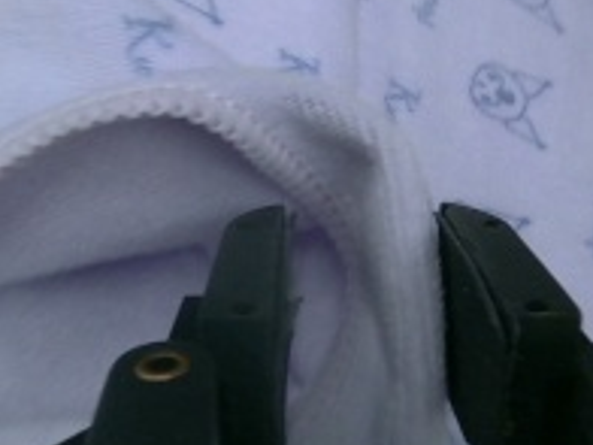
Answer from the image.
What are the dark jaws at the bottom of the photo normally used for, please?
Gripping and holding objects
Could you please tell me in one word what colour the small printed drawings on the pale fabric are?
Blue
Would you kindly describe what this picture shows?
A dark two-fingered gripper is positioned around the stitched edge of a pale piece of fabric, with more pale fabric printed with small drawings behind it.
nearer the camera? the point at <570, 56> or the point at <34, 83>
The point at <34, 83>
